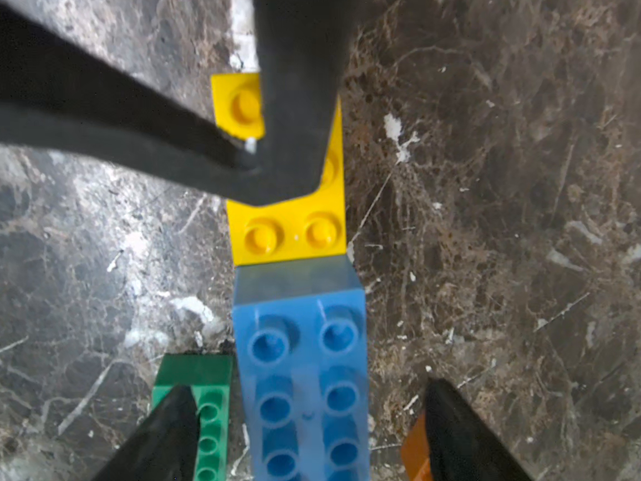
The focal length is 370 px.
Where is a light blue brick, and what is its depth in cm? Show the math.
Pixel: (298, 302)
Endpoints: (242, 397), (367, 385)
Size in pixels = √((367 − 242)² + (397 − 385)²) = 126 px
Actual size ≈ 3.1 cm
Depth = focal length × actual size / size in pixels = 370 × 3.1 / 126 = 9.1 cm
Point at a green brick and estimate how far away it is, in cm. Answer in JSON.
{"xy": [202, 371], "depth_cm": 16.4}
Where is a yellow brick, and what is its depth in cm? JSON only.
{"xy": [298, 228], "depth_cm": 10.1}
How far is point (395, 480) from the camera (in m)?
0.211
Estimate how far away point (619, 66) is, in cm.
16.5
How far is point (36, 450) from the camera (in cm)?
17.6
